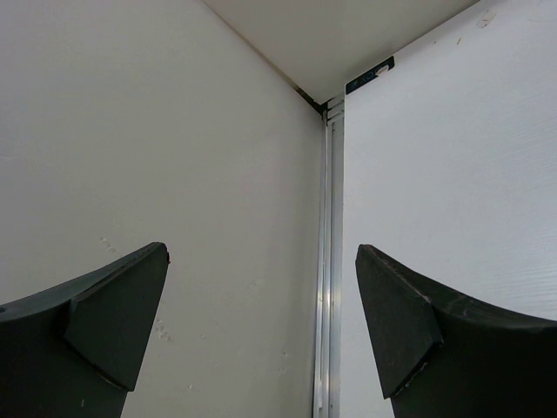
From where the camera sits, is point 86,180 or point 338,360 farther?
point 338,360

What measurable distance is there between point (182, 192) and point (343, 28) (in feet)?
1.408

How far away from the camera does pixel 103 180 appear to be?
386mm

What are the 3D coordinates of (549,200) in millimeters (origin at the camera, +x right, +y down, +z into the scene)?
(302, -13, 367)

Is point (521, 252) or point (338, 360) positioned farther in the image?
point (338, 360)

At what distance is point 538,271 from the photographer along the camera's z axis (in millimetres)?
349

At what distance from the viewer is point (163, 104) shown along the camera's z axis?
18.72 inches

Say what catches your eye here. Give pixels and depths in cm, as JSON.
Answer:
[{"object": "table", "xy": [453, 175], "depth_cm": 46.1}, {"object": "wall", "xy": [173, 130], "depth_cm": 47.8}]

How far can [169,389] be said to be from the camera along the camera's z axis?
0.379m

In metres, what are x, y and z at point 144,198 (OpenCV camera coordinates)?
(-0.156, -0.016, 0.417)

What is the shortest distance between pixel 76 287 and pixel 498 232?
17.13 inches

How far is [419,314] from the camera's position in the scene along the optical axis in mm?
83

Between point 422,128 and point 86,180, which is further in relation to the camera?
point 422,128

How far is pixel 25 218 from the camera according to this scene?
0.320 metres

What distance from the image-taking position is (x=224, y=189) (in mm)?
520

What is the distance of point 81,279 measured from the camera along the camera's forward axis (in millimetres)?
99

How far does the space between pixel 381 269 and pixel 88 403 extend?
3.70 inches

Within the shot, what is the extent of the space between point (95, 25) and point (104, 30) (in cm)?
1.2
